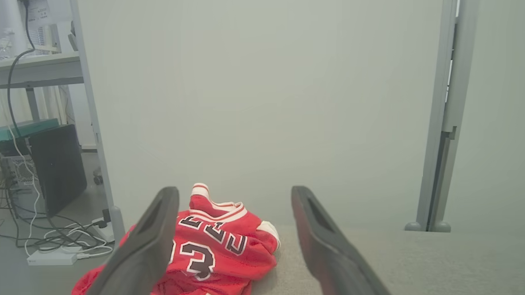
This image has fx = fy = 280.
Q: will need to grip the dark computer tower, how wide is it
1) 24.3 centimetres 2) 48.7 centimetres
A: 2
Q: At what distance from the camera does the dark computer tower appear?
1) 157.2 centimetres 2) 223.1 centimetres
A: 1
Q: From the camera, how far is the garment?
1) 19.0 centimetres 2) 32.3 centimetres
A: 2
